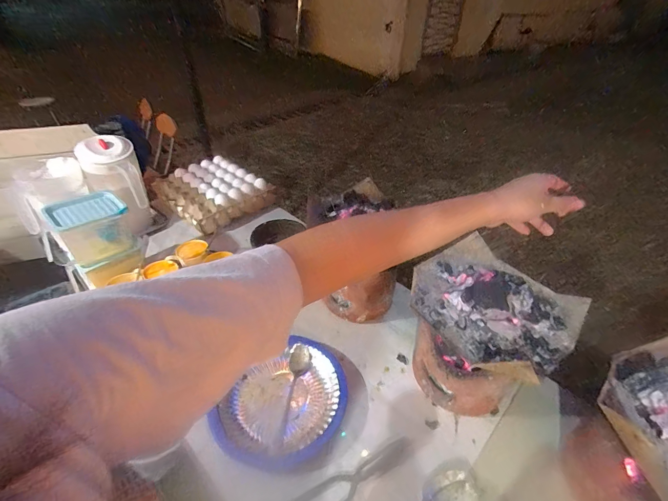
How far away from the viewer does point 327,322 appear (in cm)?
82.3

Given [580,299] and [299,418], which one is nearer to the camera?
[580,299]

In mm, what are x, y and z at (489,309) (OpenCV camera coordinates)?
(248, 94, 541)

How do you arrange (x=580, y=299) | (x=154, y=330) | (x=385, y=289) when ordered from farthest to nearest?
(x=385, y=289) > (x=580, y=299) > (x=154, y=330)

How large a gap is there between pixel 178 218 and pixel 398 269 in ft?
2.464

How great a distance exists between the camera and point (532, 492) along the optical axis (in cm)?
55.1

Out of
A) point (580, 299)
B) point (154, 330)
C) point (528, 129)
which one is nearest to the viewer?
point (154, 330)

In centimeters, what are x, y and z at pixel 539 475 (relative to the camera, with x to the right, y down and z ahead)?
(34.4, 37.7, 57.1)

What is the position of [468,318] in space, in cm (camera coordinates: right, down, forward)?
(21.9, 11.0, 55.4)

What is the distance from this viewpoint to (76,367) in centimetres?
18.0

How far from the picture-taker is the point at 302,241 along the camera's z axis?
0.321 metres

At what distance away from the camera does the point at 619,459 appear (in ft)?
1.689

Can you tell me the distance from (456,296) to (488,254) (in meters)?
0.167

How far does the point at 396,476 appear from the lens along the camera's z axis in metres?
0.571

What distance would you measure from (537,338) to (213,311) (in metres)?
0.504

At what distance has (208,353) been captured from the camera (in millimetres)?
253

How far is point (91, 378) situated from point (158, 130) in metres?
2.240

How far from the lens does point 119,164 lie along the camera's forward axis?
2.956 feet

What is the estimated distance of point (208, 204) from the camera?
3.490ft

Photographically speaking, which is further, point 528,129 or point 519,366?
point 528,129

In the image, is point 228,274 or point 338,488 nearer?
point 228,274

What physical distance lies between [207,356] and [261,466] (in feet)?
1.401

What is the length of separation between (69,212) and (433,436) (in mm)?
909
